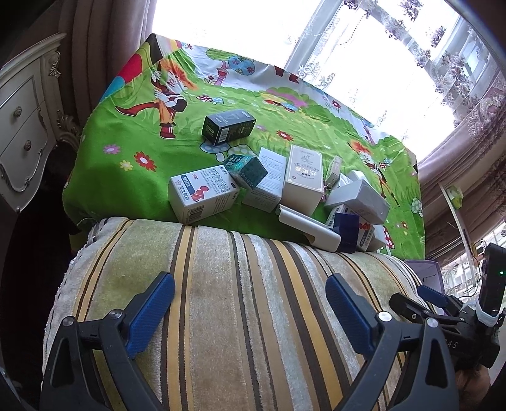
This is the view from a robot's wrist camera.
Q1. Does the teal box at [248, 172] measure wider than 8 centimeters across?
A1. Nope

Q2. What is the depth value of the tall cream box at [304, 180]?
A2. ~24 centimeters

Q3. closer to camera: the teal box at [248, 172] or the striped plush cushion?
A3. The striped plush cushion

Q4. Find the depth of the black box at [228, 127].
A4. ~28 centimeters

